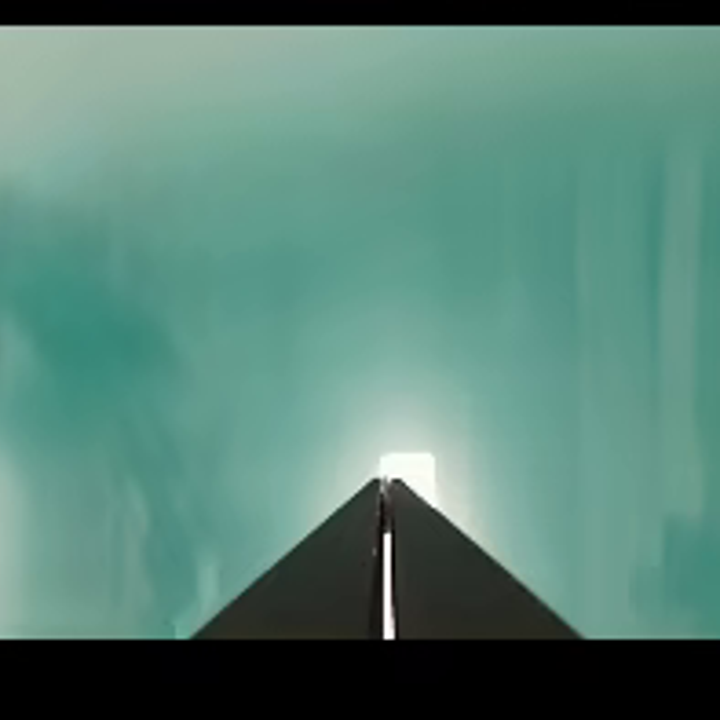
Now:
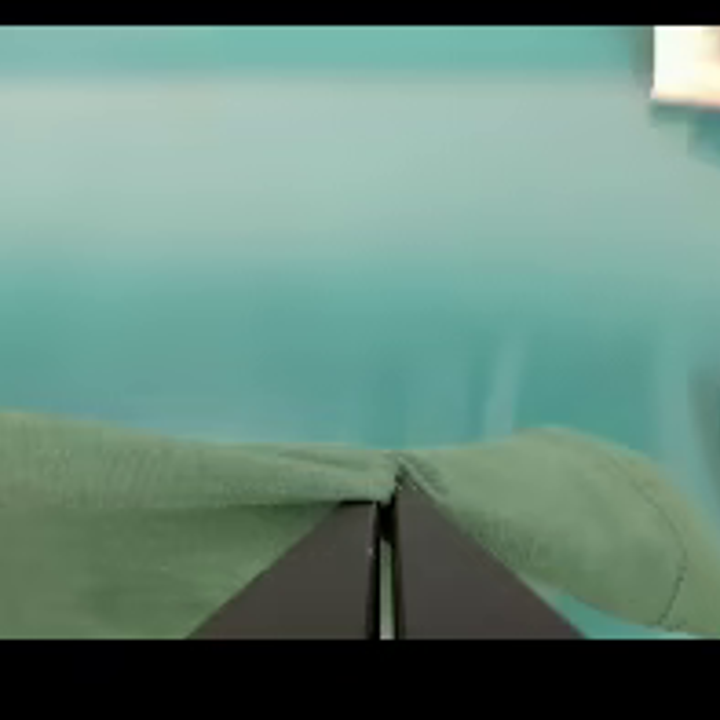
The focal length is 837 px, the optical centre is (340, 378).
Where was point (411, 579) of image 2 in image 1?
on the gripper
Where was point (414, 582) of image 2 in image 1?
on the gripper
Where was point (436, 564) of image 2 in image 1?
on the gripper
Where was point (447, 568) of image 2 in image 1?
on the gripper
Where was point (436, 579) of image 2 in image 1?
on the gripper
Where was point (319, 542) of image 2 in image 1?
on the gripper
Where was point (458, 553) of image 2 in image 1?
on the gripper
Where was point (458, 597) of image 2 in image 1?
on the gripper
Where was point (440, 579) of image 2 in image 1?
on the gripper
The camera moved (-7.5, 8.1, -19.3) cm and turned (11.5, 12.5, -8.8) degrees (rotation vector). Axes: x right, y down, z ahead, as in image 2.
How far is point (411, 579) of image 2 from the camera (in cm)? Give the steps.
In image 1: it moves with the camera, so can't triangulate
Estimated depth ≈ 12.3 cm
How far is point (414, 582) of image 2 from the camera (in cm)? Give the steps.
In image 1: it moves with the camera, so can't triangulate
Estimated depth ≈ 12.3 cm
